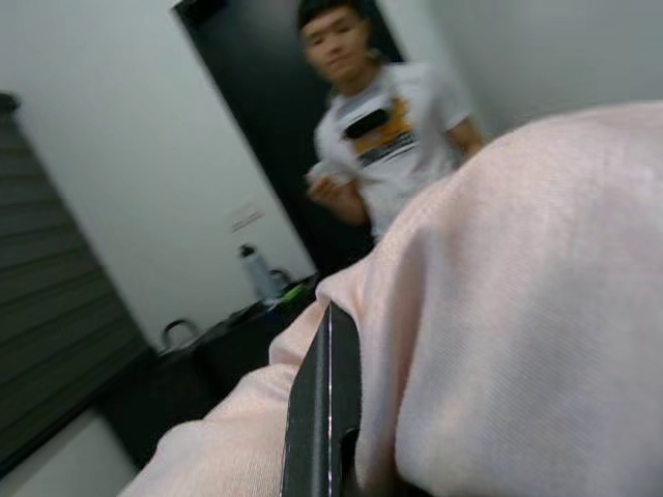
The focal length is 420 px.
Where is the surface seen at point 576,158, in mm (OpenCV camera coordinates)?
(36, -12, 61)

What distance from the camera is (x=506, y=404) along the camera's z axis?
0.187ft

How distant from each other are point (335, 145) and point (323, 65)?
0.715ft

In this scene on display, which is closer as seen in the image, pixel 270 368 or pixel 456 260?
pixel 456 260

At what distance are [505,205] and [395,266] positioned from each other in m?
0.019

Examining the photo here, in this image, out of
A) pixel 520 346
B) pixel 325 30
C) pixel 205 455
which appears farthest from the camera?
pixel 325 30

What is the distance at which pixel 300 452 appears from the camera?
0.065 m

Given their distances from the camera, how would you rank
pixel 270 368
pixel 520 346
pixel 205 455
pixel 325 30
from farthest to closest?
pixel 325 30, pixel 270 368, pixel 205 455, pixel 520 346

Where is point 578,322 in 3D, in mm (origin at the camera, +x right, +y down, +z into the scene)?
(33, 11, 56)

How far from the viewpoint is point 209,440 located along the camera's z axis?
9.8 cm

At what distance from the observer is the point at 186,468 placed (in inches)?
3.61

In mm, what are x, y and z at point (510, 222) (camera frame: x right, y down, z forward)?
(26, -3, 62)

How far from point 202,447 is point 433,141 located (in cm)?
111.0

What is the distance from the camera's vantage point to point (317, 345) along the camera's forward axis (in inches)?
3.11

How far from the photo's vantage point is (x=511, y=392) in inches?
2.25

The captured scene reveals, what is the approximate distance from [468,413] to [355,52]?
3.780 ft

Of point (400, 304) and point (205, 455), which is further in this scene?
point (205, 455)

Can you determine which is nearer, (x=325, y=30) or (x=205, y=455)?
(x=205, y=455)

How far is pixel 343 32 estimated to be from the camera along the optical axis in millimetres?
1060

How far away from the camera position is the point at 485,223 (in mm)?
64

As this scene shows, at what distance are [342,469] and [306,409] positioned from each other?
0.45 inches

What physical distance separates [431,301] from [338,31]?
1.130m

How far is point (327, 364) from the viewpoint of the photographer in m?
0.073
